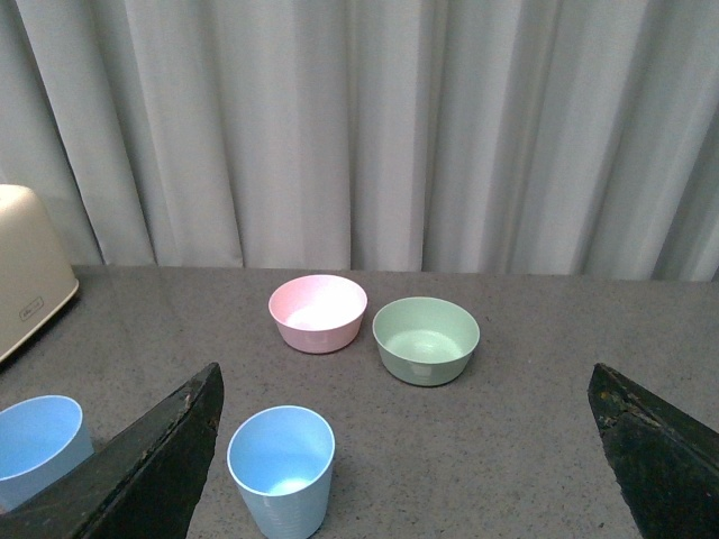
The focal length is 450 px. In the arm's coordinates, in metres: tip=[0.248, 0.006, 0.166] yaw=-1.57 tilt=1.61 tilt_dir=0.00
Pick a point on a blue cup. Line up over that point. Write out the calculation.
Blue cup: at (281, 451)
Where the gripper would land: below the image
Offset right in the image ≈ -0.080 m
Offset up in the image ≈ 0.182 m
Image right, in the arm's axes = (cos(yaw), sin(yaw)) = (cos(-1.57), sin(-1.57)) = (0.001, -1.000)
Image up, in the arm's axes = (-sin(yaw), cos(yaw)) = (1.000, 0.001)
Move = offset right × image right + offset up × image up = -0.080 × (0.001, -1.000) + 0.182 × (1.000, 0.001) = (0.182, 0.080) m
Goal = tip + move = (0.248, 0.006) + (0.182, 0.080) = (0.430, 0.086) m
Distance to move = √(0.182² + 0.080²) = 0.199 m
Already lined up (within 0.02 m)? 0.199 ≥ 0.02, so no
